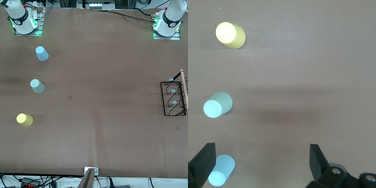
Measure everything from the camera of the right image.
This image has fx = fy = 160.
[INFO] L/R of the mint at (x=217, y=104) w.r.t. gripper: left
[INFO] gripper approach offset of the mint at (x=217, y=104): 30 cm
